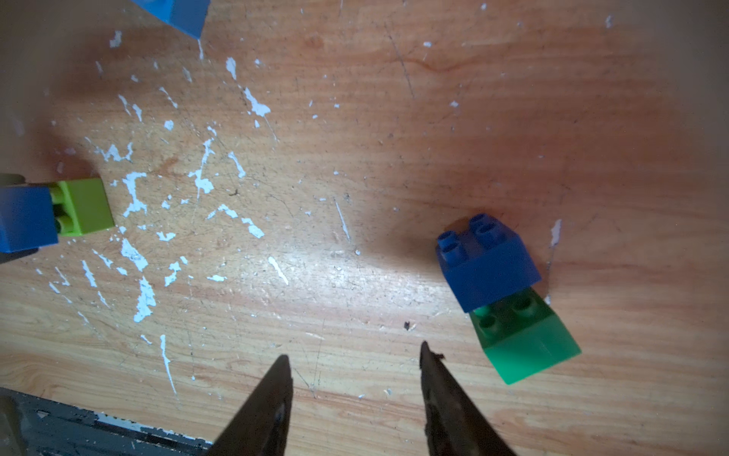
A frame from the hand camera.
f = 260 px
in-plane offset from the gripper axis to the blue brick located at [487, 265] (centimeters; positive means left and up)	[-5.1, 2.9]
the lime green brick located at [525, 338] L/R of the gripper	right
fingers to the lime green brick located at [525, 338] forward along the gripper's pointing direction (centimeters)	1.2
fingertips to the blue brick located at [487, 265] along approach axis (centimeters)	2.1
